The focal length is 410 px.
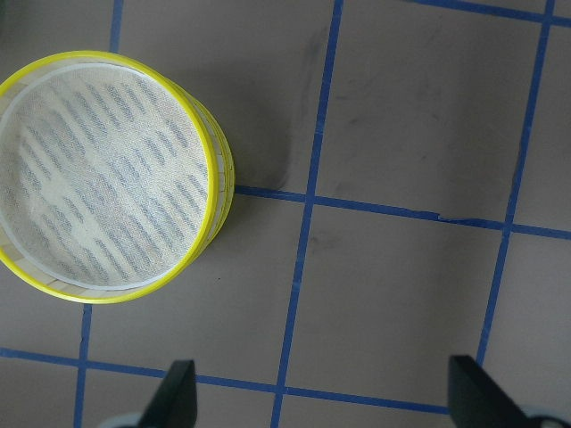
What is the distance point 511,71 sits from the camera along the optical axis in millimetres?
467

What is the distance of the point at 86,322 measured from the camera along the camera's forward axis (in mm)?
498

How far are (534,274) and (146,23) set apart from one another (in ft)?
1.764

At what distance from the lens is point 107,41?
46.0 cm

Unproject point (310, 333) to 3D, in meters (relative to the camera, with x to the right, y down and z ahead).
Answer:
(0.023, 0.149, 0.501)

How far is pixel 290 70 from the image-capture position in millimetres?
465

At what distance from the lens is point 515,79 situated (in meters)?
0.469

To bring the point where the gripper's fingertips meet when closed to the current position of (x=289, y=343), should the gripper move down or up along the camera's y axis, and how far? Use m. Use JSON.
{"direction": "down", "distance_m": 0.102}

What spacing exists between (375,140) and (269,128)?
4.80 inches

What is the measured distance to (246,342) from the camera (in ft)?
1.647

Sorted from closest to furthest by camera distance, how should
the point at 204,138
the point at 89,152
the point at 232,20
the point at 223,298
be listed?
the point at 204,138 → the point at 89,152 → the point at 232,20 → the point at 223,298

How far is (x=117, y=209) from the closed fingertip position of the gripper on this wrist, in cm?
30.0

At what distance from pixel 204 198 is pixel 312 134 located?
154 mm

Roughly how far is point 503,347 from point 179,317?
0.398m

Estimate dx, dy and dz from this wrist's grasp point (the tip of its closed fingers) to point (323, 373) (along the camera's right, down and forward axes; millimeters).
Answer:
(29, 139, 347)

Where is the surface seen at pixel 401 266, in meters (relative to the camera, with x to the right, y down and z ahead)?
(0.131, 0.066, 0.493)

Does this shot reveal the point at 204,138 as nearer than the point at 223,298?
Yes

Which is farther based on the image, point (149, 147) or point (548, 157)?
point (548, 157)

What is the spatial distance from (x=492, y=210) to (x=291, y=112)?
263mm

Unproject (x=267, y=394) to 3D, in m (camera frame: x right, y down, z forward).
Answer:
(-0.029, 0.227, 0.510)

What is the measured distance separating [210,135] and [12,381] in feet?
1.368

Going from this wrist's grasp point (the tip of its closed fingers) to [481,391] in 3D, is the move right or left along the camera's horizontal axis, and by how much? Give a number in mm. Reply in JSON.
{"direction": "right", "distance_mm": 45}

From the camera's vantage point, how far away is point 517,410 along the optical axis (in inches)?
4.41

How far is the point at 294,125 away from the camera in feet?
1.550

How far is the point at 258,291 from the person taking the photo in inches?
19.48

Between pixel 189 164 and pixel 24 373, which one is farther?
pixel 24 373

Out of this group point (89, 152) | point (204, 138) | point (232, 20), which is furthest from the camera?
point (232, 20)
